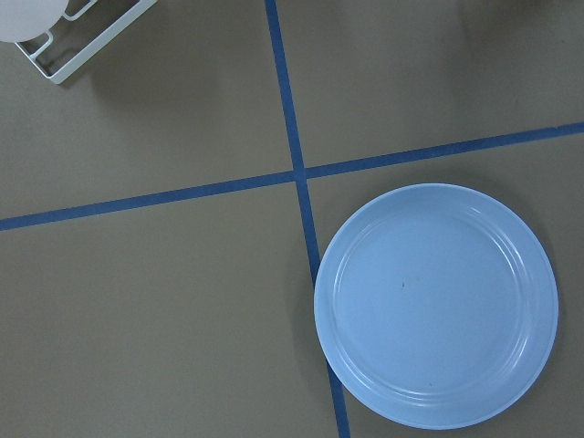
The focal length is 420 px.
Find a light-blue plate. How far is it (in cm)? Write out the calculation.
Location: (436, 306)
Opposite edges: (314, 307), (558, 307)
Span in the image = 558 − 314 = 244 px
Real span ≈ 21.2 cm
Depth = focal length × real span / span in the image = 420 × 21.2 / 244 = 36.5 cm
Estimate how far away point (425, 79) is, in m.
0.389
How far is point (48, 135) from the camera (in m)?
0.391
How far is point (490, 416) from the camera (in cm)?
36.1
